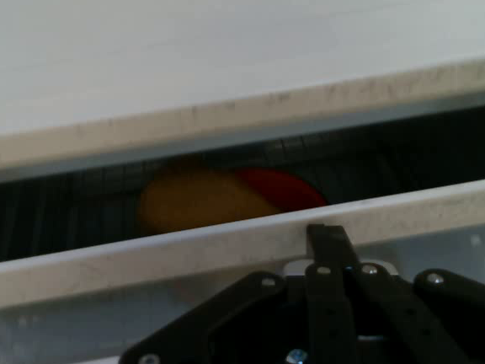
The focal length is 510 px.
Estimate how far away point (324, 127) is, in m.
0.243
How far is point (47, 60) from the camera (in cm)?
26.0
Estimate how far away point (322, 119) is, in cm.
24.0
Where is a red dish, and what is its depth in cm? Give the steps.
Position in the image: (285, 188)
Endpoints: (270, 202), (290, 174)
Size in the image = √((290 - 270)² + (202 - 174)²) = 34 px
Physical size ≈ 3.2 cm
Depth = focal length · physical size / size in the image = 510 · 3.2 / 34 = 48.0 cm
